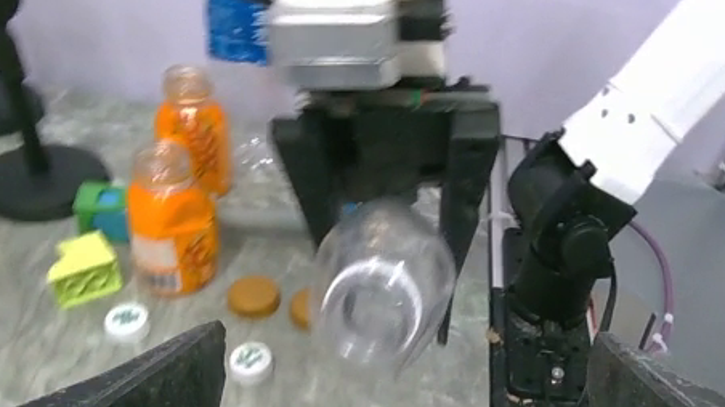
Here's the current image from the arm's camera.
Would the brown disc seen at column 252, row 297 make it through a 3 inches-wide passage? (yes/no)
Yes.
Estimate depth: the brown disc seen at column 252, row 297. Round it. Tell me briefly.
The depth is 19 inches.
